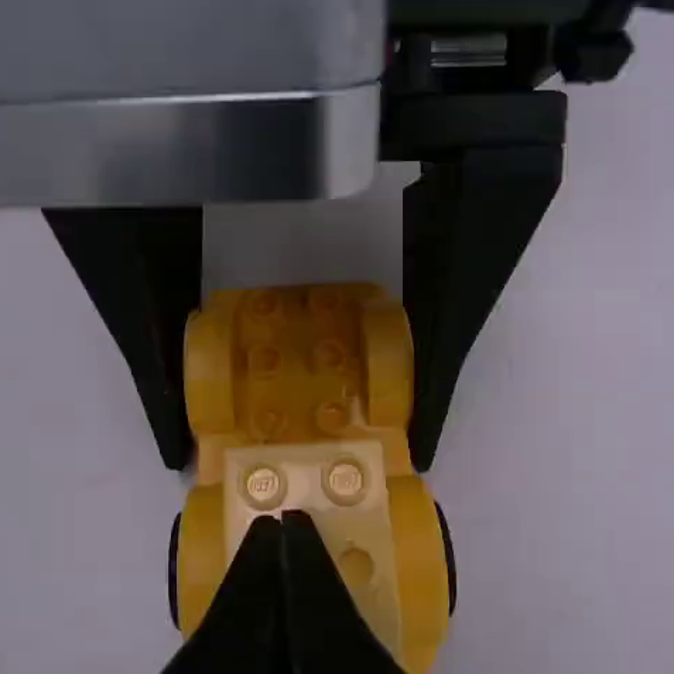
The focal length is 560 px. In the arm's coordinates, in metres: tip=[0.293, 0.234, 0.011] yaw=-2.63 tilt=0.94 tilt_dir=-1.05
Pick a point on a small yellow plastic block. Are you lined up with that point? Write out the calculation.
Small yellow plastic block: pixel (298, 373)
Going straight down, the gripper lands at: (289, 574)
Offset right in the image ≈ 0.003 m
Offset up in the image ≈ 0.042 m
Image right, in the arm's axes = (cos(yaw), sin(yaw)) = (cos(-2.63), sin(-2.63)) = (-0.872, -0.490)
Image up, in the arm's axes = (-sin(yaw), cos(yaw)) = (0.490, -0.872)
Move = offset right × image right + offset up × image up = 0.003 × (-0.872, -0.490) + 0.042 × (0.490, -0.872) = (0.018, -0.038) m
New position = tip + move = (0.293, 0.234) + (0.018, -0.038) = (0.311, 0.196) m
Length of the move = √(0.018² + (-0.038)²) = 0.042 m
Lined up (within 0.02 m)? 0.042 ≥ 0.02, so no
